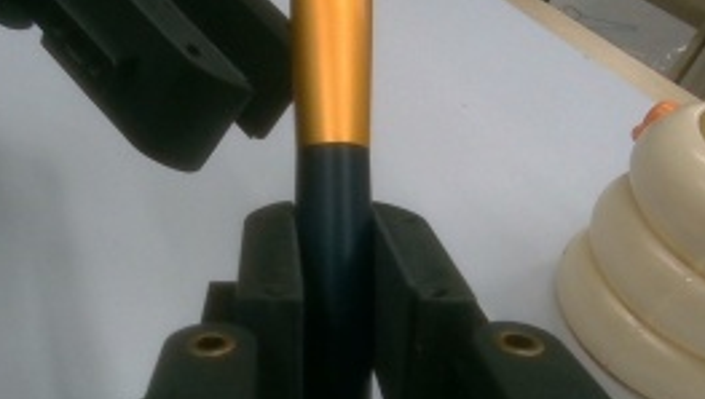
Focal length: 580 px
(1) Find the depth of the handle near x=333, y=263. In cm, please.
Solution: about 8.8 centimetres
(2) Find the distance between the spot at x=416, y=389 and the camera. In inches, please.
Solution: about 3.0 inches
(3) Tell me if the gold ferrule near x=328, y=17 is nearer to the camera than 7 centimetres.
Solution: no
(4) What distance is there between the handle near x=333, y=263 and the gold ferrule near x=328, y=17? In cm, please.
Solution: about 3.7 centimetres
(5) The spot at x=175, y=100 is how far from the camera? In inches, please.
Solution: about 3.7 inches
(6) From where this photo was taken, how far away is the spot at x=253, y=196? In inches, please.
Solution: about 11.7 inches
